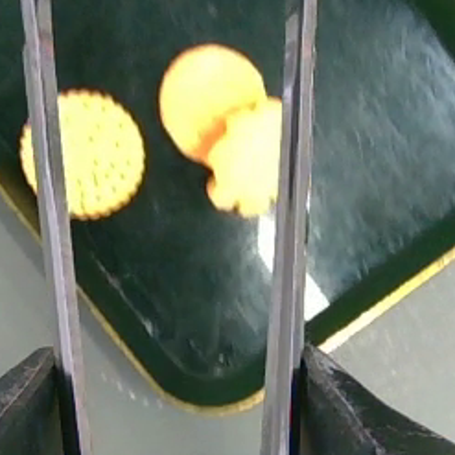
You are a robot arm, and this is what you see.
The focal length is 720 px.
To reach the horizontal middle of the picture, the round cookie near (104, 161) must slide right.
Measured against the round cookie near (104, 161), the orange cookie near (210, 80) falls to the right in the image.
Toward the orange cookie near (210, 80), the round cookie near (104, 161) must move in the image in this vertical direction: up.
